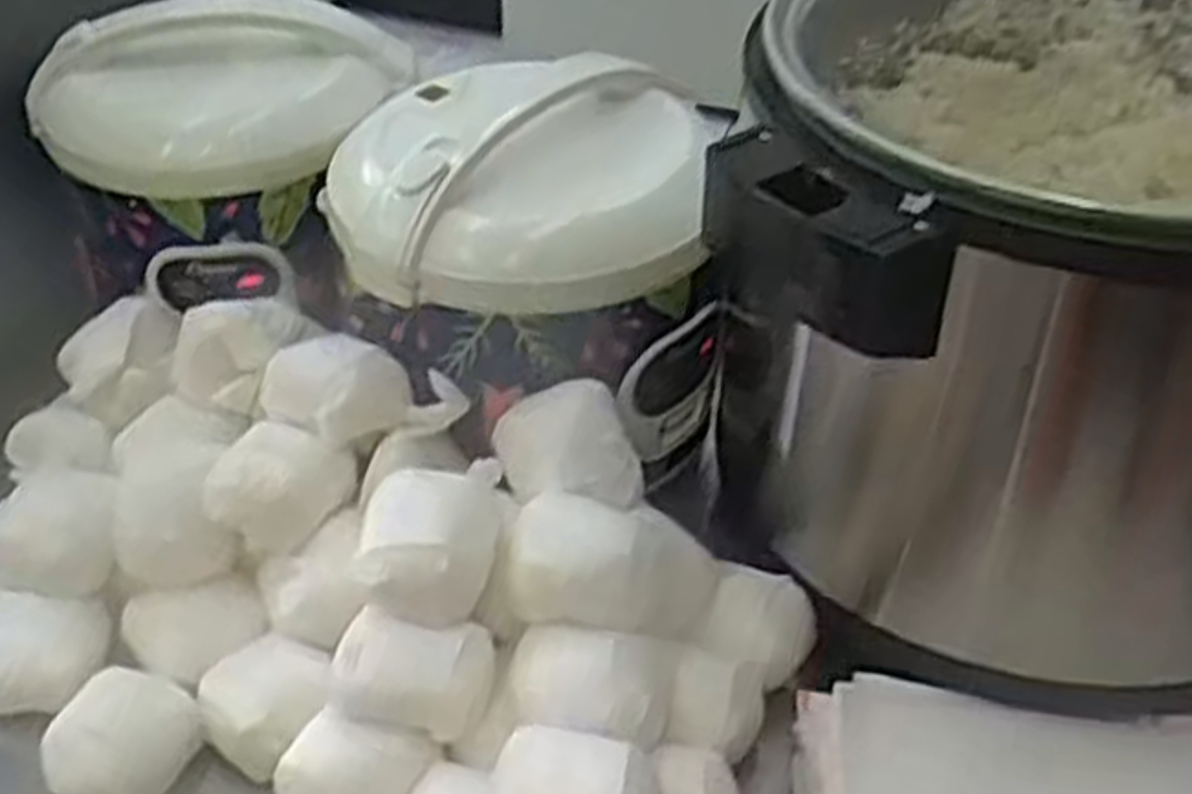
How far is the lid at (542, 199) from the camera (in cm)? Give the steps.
Endpoints: (318, 196), (704, 194)
Actual size ≈ 22.8 cm
Apparent size = √((704 − 318)² + (196 − 194)²) = 386 px
Focal length ≈ 1340 px
Distance = focal length × actual size / apparent size = 1340 × 22.8 / 386 = 79.2 cm
